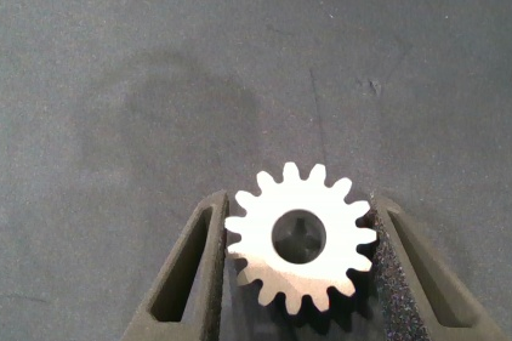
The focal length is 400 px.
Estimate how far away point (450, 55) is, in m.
0.139
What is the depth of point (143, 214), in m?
0.140
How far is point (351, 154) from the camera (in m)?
0.137
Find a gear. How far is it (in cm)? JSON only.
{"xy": [302, 236], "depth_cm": 13.4}
